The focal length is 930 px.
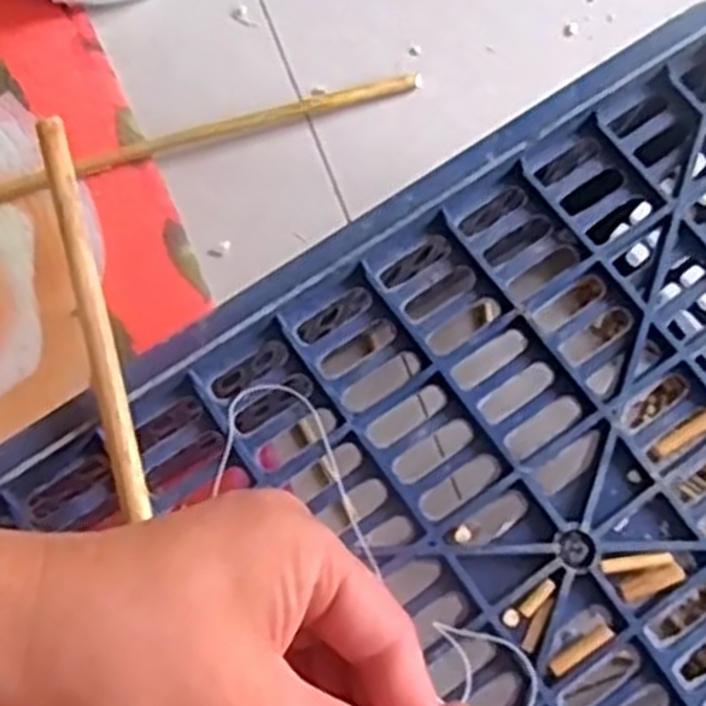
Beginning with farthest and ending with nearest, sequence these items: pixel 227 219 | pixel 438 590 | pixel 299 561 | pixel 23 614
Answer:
pixel 227 219, pixel 438 590, pixel 299 561, pixel 23 614

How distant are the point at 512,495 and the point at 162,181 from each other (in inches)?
16.39

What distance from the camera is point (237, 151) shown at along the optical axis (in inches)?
27.96

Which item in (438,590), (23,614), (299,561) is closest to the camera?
(23,614)

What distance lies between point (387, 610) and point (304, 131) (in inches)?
20.98

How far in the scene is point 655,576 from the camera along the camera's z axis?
38.5cm

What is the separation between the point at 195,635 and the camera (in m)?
0.215

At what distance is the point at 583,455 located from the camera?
400 mm

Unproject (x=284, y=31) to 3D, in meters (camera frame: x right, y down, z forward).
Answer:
(-0.056, -0.263, 0.747)

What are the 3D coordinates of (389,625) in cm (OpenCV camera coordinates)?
(0.9, 7.1, 24.8)

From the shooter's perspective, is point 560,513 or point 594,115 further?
point 594,115

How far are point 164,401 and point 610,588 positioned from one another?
0.196 metres

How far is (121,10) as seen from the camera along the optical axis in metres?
0.731

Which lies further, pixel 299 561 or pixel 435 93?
pixel 435 93

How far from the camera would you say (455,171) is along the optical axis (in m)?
0.419

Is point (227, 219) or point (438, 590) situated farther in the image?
point (227, 219)

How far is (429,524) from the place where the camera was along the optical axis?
1.250ft

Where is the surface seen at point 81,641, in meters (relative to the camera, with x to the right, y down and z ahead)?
(-0.061, 0.065, 0.208)

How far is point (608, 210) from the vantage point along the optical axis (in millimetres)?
440

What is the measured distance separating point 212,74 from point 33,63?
0.142 m

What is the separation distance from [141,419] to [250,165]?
0.365m

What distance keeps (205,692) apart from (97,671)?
25 millimetres

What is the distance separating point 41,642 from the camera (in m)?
0.207
